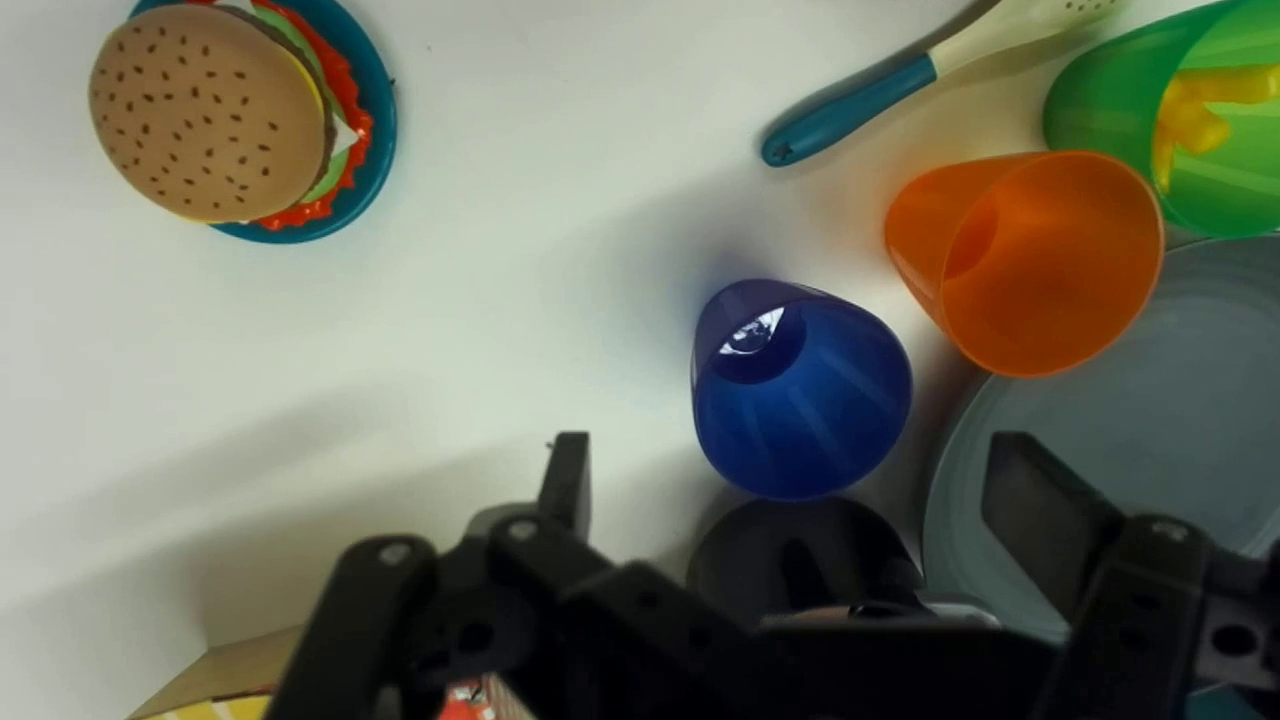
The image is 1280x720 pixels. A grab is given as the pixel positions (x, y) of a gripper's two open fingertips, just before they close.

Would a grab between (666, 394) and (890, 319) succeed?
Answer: Yes

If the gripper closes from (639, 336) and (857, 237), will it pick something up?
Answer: No

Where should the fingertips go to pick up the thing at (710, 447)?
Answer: [[692, 444], [889, 318]]

